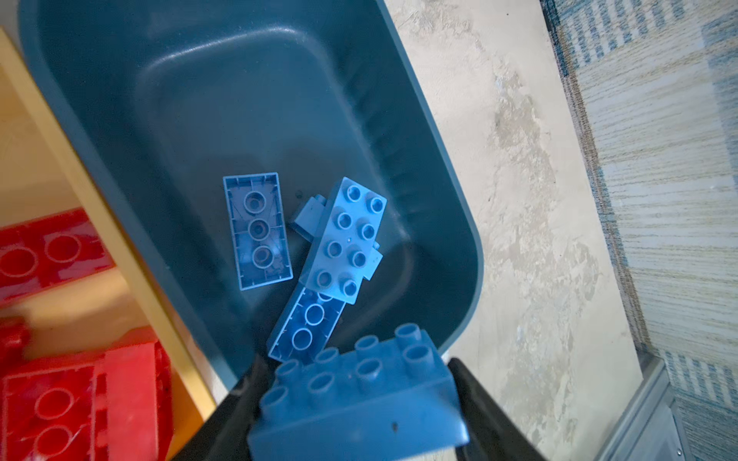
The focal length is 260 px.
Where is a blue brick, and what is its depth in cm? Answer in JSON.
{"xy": [359, 407], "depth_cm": 7.5}
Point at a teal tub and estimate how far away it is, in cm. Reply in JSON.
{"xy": [199, 99], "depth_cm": 16.2}
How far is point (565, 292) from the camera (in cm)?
31.9
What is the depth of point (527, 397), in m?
0.283
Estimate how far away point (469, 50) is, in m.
0.267
